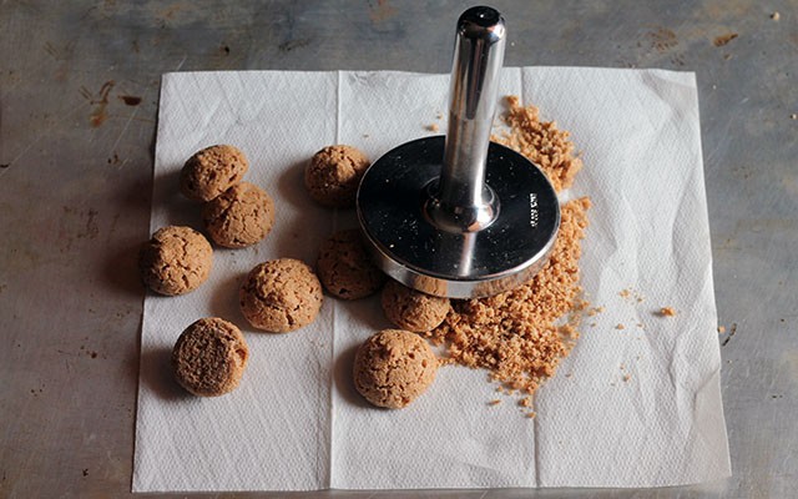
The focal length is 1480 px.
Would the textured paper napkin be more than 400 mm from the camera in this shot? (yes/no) Yes
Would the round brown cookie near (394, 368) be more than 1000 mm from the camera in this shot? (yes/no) No
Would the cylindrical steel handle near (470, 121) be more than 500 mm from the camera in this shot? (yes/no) Yes
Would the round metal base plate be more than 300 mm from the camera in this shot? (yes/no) Yes
